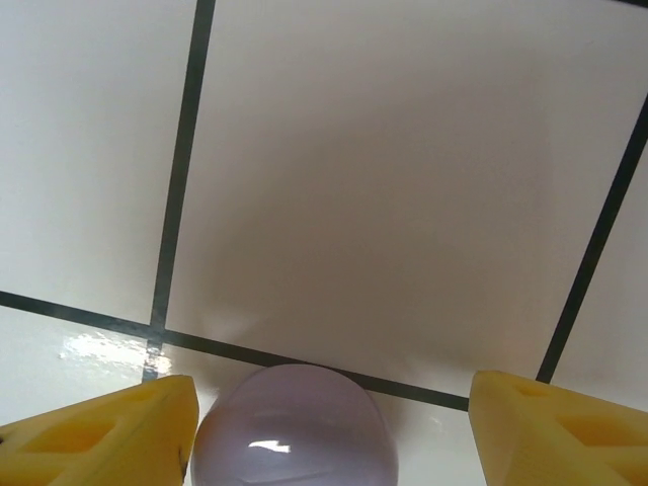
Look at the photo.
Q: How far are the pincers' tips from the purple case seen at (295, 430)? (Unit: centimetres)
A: Roughly 1.2 cm.
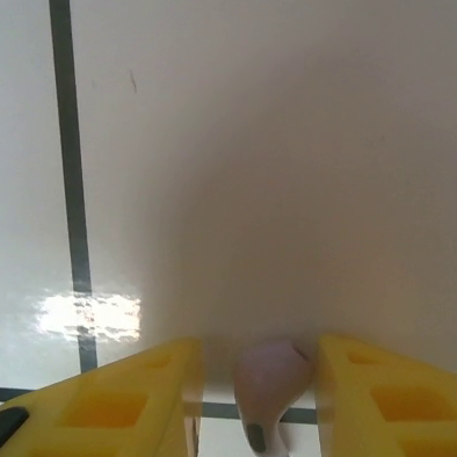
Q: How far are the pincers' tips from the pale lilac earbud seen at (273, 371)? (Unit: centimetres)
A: Roughly 0.4 cm.
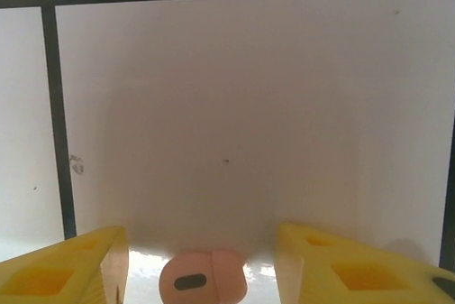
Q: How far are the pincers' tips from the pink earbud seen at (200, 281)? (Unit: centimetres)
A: Roughly 1.0 cm.
